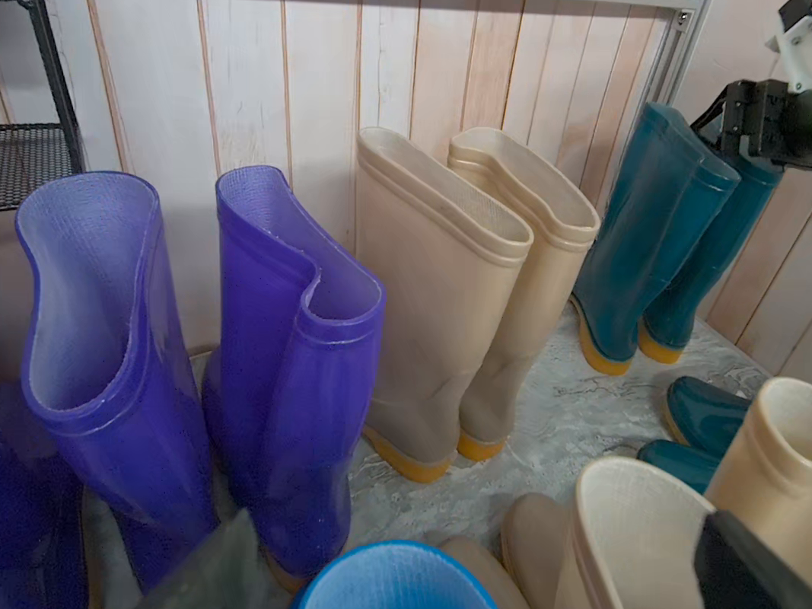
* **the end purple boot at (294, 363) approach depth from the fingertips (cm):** 13.7
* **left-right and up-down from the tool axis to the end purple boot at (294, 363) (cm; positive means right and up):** (-8.9, -7.3)
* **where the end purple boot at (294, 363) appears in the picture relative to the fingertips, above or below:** above
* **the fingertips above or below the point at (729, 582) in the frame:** above
